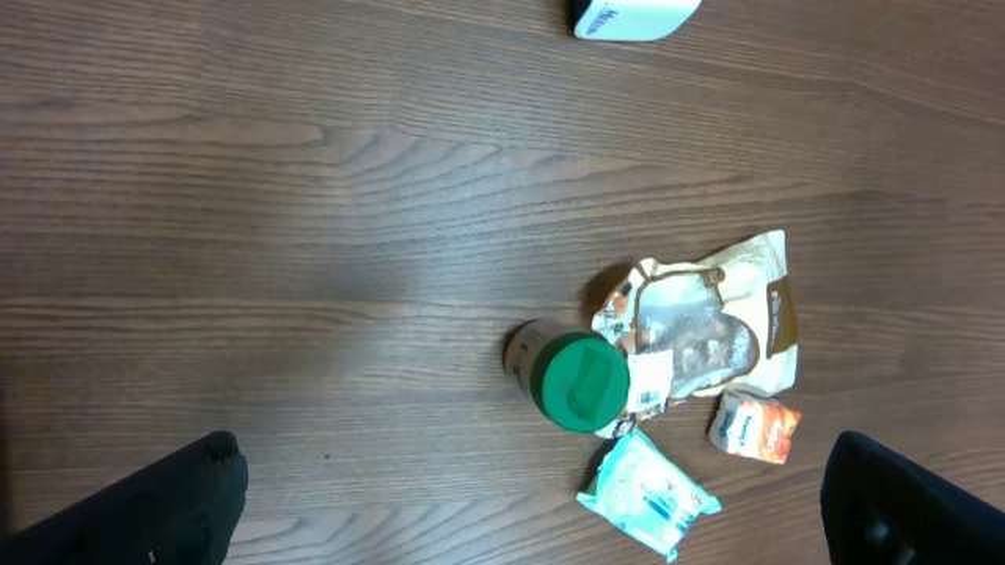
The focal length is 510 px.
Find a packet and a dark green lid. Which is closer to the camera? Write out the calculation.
Packet: at (644, 495), depth: about 43.5 cm
Dark green lid: at (581, 382), depth: about 33.8 cm
Depths: 33.8 < 43.5
Answer: dark green lid
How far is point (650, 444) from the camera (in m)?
0.442
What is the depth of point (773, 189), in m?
0.476
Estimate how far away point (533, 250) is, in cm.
41.0
